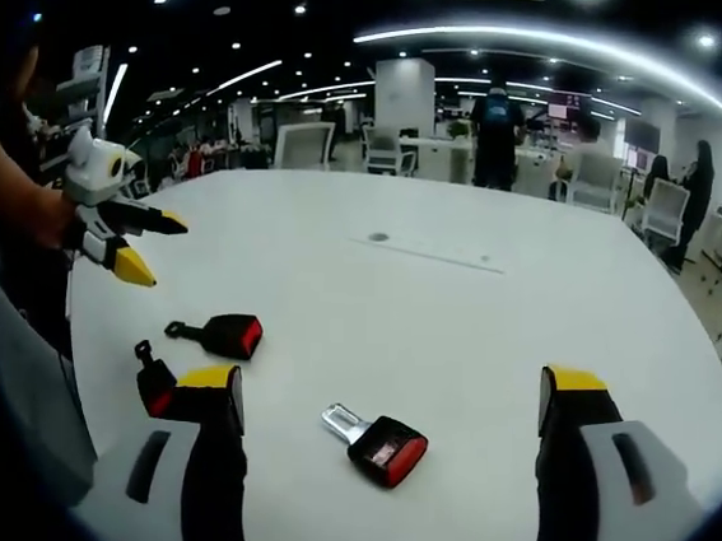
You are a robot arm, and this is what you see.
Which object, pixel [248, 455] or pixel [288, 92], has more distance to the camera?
pixel [288, 92]
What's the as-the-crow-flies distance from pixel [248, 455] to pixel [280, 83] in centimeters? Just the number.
688
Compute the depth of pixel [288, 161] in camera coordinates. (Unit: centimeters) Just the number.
154
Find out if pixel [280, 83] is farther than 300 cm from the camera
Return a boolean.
true
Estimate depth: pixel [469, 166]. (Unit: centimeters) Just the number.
275
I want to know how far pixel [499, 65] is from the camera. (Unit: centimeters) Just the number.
368
